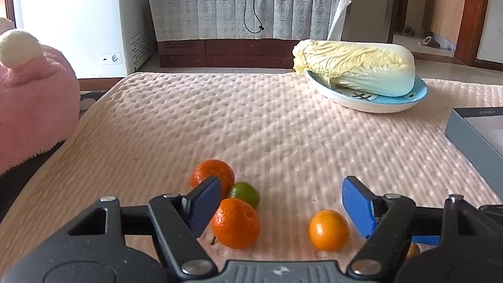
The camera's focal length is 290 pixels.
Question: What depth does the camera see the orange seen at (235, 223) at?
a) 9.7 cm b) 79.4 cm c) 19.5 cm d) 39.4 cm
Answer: c) 19.5 cm

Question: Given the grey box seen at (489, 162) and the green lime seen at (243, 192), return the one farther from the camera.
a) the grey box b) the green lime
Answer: a) the grey box

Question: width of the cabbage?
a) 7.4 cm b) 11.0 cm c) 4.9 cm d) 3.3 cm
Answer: a) 7.4 cm

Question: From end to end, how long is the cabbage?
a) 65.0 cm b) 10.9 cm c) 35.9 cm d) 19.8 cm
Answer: d) 19.8 cm

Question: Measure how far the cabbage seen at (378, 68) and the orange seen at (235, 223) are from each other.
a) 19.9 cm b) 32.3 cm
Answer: b) 32.3 cm

